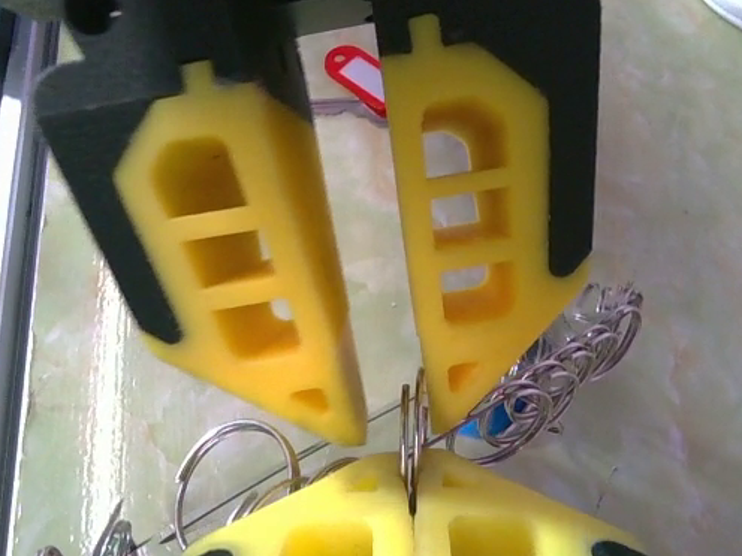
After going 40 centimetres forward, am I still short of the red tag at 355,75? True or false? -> false
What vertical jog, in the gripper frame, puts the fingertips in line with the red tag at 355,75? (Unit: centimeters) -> 3.1 centimetres up
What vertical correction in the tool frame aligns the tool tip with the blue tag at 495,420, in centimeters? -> 8.5 centimetres down
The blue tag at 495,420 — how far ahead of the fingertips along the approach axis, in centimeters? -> 11.2 centimetres
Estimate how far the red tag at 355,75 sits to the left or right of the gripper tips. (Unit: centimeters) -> 2.4 centimetres left
